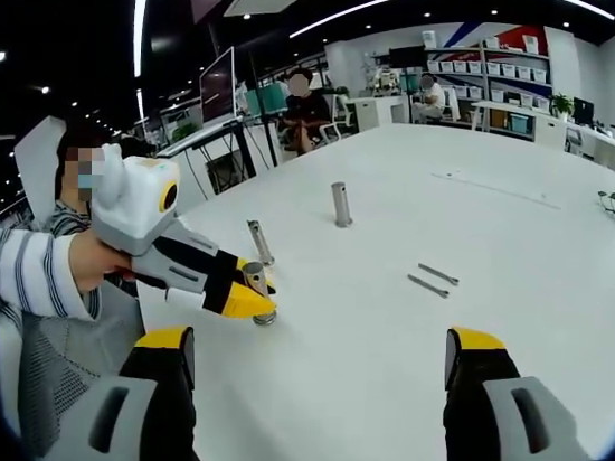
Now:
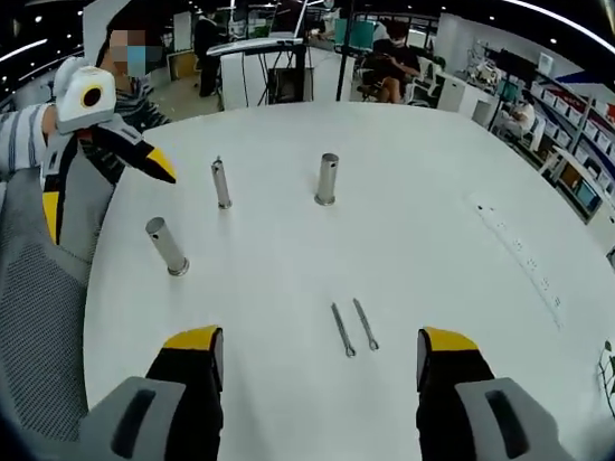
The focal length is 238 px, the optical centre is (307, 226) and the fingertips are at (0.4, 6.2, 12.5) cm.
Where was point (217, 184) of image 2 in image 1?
[258, 243]
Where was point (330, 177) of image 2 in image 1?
[343, 200]
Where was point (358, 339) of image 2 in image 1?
[442, 284]
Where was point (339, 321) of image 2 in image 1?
[420, 282]
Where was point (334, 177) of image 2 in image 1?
[346, 199]
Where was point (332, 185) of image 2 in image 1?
[346, 206]
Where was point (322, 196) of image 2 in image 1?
[342, 219]
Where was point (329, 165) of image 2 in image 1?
[340, 189]
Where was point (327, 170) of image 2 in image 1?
[340, 195]
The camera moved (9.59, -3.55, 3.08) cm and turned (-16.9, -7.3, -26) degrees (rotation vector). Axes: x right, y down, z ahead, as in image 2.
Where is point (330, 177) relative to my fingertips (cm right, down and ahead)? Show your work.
Match in image 1: (343, 200)
Lens distortion: small
Without the rotation = (343, 200) rotated by (16.9, 7.3, 26) degrees = (403, 153)
Shift in x = 403 - 330 = 73 px
Pixels from centre = 403 - 307 = 96 px
Depth = (focal length × move right - pixels from centre × move ahead) / shift = (238 × 9.59 - 96 × 3.08) / 73 = (2282.42 - 295.68) / 73 = 1986.74 / 73 = 27.2 cm
Right of the camera = (x - centre x) × depth / focal length = (330 - 307) × 27.2 / 238 = 2.6 cm
Down from the camera = (y - centre y) × depth / focal length = (177 - 226) × 27.2 / 238 = -5.6 cm
Offset = (right, down, depth) - fingertips = (2.6, -5.6, 27.2) - (0.4, 6.2, 12.5) = (2.2, -11.8, 14.7) cm
Between the fingers? no
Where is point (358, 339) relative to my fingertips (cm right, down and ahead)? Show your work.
Match in image 1: (442, 284)
Lens distortion: too large to triangulate
Depth by eye ≈ 18.3 cm
Right of the camera ≈ 4.4 cm
Down from the camera ≈ 9.6 cm
Offset = (right, down, depth) - fingertips = (4.4, 9.6, 18.3) - (0.4, 6.2, 12.5) = (4.0, 3.4, 5.8) cm
Between the fingers? no
